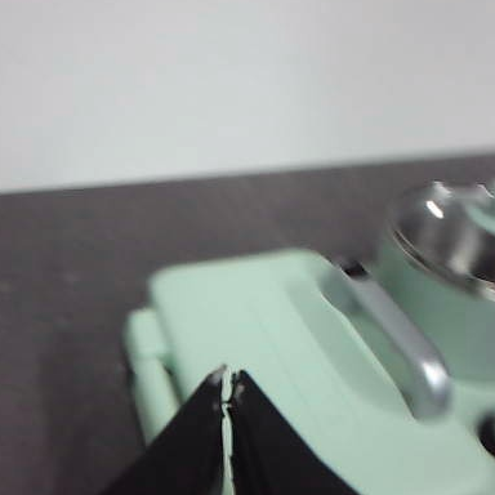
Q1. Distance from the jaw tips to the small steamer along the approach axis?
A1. Approximately 264 millimetres

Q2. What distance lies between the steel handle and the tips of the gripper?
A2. Approximately 294 millimetres

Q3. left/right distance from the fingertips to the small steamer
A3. Right by 179 millimetres

